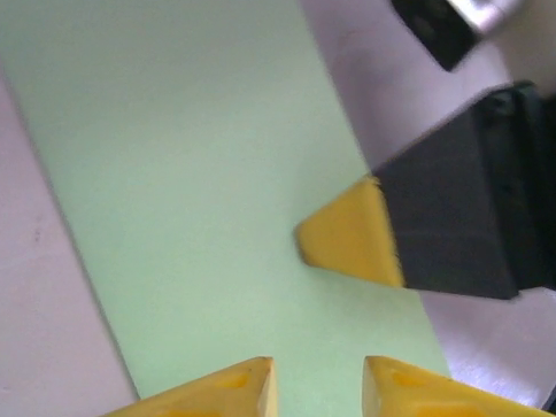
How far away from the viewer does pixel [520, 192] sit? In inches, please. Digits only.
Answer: 5.1
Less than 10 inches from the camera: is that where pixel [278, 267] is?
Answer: yep
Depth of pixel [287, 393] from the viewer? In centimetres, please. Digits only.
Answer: 17.5
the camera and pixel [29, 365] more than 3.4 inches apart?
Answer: yep
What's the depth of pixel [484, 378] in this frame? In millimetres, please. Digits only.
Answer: 260
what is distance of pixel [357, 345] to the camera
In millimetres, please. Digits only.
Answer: 199
